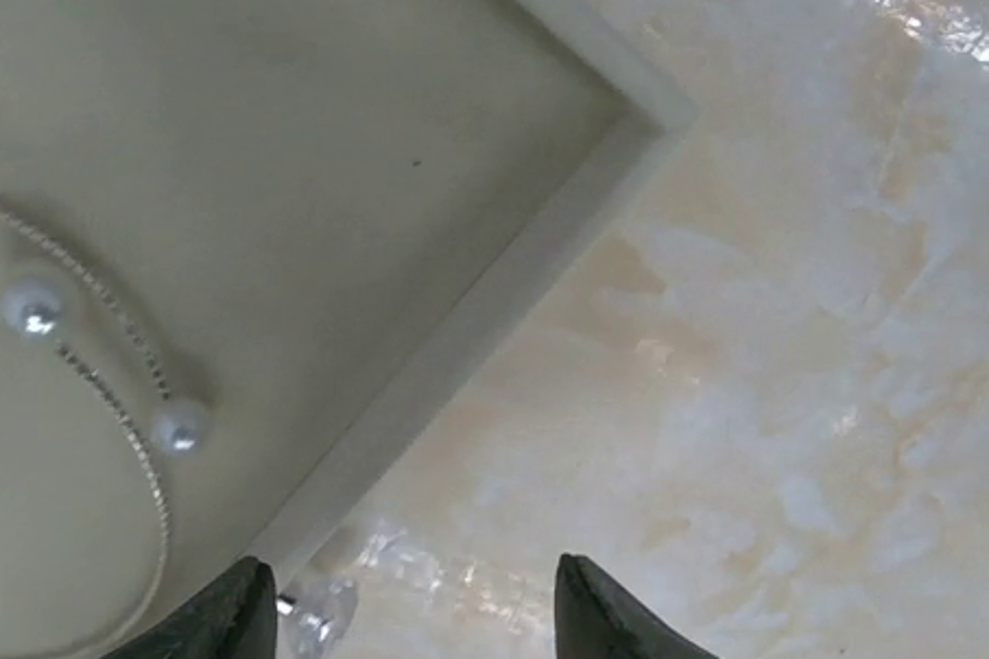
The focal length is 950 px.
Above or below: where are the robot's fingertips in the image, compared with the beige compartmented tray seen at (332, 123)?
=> Below.
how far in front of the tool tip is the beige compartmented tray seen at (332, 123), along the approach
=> 0.059 m.
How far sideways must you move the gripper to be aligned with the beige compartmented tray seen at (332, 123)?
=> Left 0.013 m.
